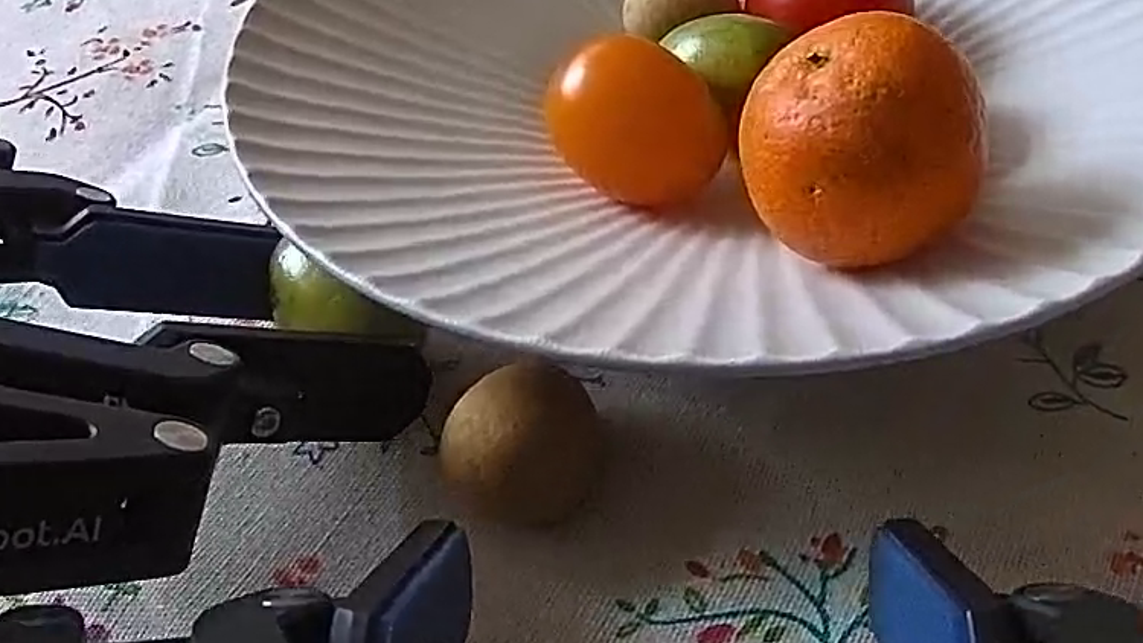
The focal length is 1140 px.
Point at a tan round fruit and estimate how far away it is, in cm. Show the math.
Position in the image: (525, 438)
Endpoints: (445, 423), (602, 462)
Size in pixels = √((602 - 445)² + (462 - 423)²) = 162 px
Real size ≈ 2.5 cm
Distance from the camera = focal length × real size / size in pixels = 1140 × 2.5 / 162 = 17.6 cm
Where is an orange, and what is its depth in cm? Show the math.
Position in the image: (864, 128)
Endpoints: (745, 189), (982, 94)
Size in pixels = √((982 - 745)² + (189 - 94)²) = 255 px
Real size ≈ 4.0 cm
Distance from the camera = focal length × real size / size in pixels = 1140 × 4.0 / 255 = 17.9 cm
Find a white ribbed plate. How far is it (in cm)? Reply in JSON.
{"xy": [398, 52], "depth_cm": 23.7}
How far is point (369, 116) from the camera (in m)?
0.217
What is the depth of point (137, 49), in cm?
29.5
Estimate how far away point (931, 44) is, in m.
0.170
